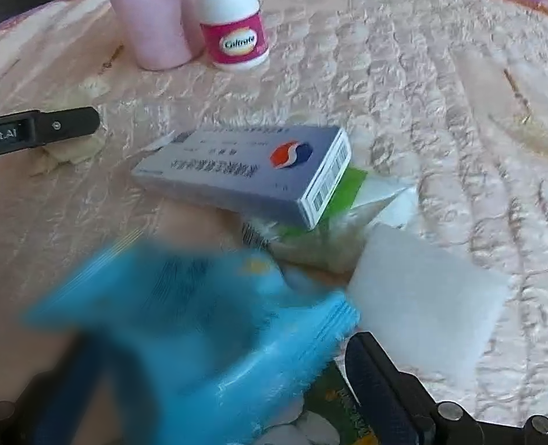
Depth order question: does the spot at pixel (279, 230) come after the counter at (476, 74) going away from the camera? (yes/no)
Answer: no
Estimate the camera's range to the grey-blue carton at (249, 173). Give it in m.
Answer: ~0.149 m
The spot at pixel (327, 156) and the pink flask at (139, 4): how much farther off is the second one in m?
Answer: ~0.096 m
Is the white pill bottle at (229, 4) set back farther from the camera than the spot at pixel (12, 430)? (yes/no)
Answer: yes
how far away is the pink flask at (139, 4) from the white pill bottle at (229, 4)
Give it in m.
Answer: ~0.077 m
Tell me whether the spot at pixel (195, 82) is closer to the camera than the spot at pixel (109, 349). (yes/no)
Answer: no
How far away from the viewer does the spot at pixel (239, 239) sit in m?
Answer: ~0.178 m
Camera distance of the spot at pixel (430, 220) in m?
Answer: ~0.172 m
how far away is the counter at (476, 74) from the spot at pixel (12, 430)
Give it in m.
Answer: ~0.336 m
